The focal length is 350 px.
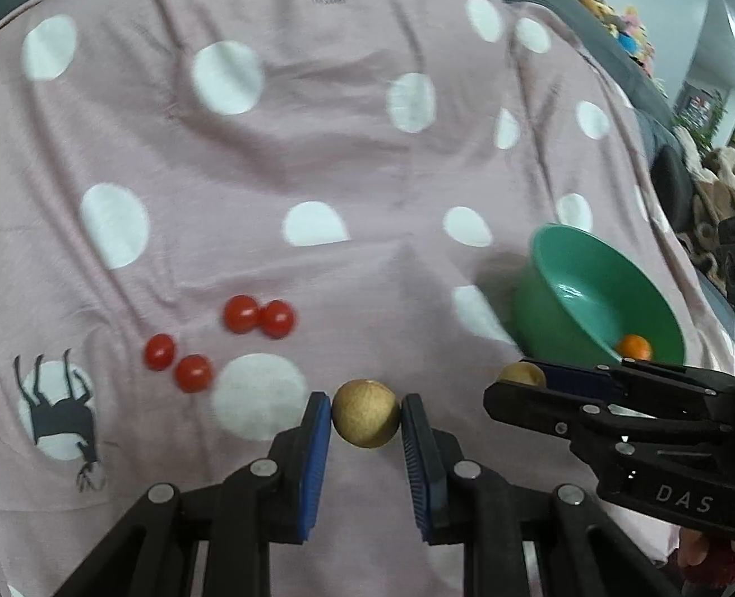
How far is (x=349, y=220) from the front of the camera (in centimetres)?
36.7

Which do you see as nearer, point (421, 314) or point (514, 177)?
point (421, 314)

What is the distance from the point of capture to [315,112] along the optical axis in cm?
29.3

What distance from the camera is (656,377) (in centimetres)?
11.9

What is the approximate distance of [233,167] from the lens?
11.29 inches

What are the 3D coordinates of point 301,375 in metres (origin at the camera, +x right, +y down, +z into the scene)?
(-0.049, 0.057, 0.248)

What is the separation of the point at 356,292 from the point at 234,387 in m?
0.132

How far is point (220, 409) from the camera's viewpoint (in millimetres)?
217

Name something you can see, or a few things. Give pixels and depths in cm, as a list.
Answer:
- round tan fruit (366,414): 11.2 cm
- pink polka-dot blanket (313,148): 30.9 cm

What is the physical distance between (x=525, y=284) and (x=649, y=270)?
36.9 cm

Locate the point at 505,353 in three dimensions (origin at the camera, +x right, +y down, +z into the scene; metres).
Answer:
(0.106, 0.041, 0.247)

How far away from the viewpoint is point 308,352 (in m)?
0.263

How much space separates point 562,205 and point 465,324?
33.7 cm

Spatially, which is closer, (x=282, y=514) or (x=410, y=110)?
(x=282, y=514)

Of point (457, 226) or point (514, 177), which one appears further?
point (514, 177)

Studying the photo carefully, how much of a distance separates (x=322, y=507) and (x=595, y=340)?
0.217m

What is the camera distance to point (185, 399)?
21.5 cm

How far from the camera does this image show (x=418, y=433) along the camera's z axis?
3.66 inches
